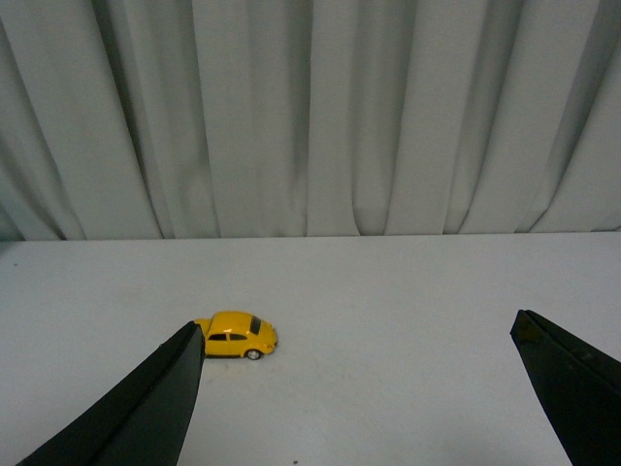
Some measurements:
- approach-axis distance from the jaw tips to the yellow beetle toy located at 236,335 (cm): 20.6
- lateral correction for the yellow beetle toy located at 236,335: left
